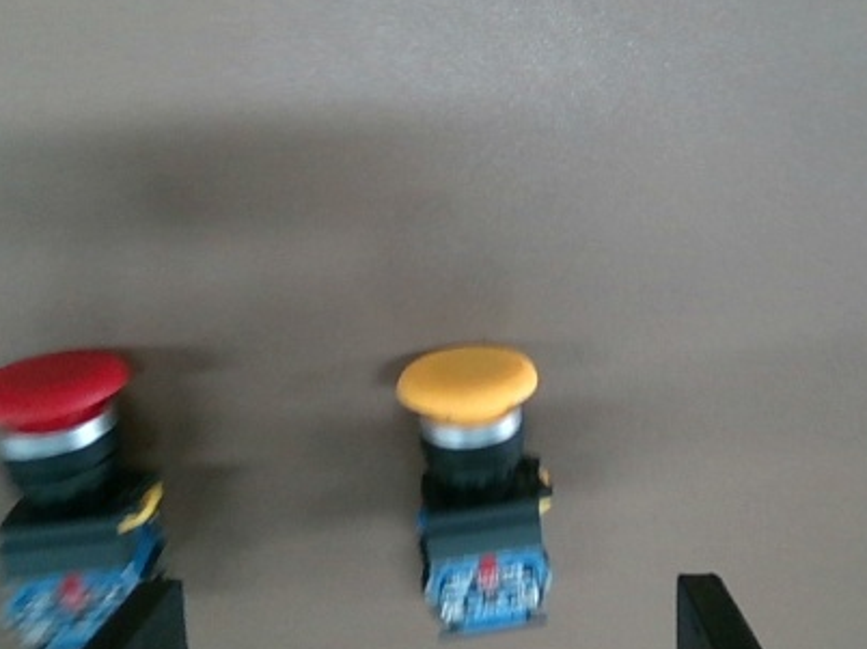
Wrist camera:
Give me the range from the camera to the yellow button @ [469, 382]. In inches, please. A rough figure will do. 9 inches
